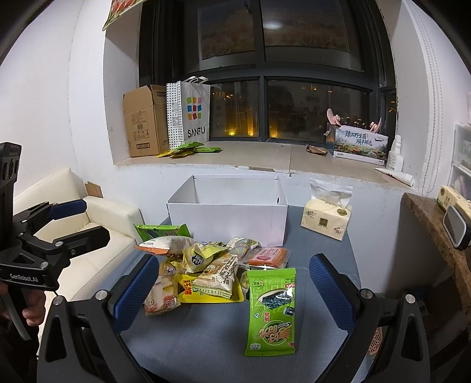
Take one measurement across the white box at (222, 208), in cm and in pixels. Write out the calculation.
Physical size ≈ 28.1 cm
Endpoints: (167, 207), (287, 210)
Size in pixels = √((287 − 167)² + (210 − 207)²) = 120 px
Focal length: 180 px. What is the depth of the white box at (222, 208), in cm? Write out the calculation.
Distance from the camera = focal length × physical size ÷ size in pixels = 180 × 28.1 ÷ 120 = 42.1 cm
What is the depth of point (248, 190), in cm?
58.8
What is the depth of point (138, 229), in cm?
42.3
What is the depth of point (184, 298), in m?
0.291
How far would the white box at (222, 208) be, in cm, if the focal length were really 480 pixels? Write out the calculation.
Distance from the camera = focal length × physical size ÷ size in pixels = 480 × 28.1 ÷ 120 = 112.4 cm
